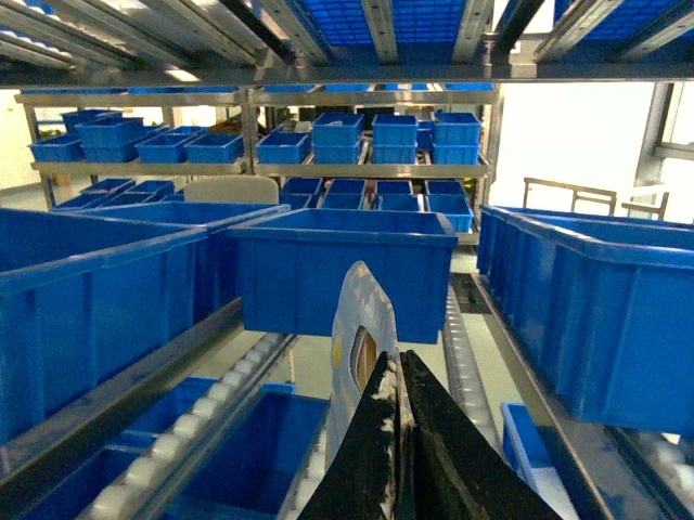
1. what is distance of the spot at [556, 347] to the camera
47.7 cm
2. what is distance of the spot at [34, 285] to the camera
37.2 cm
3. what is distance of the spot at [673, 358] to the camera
40.0 cm
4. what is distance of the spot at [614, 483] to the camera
36.2 cm
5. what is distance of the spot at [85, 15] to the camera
66.8 cm
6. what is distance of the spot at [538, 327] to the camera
55.6 cm
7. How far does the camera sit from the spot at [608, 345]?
40.6 cm
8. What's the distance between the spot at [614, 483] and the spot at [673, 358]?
13.0 cm
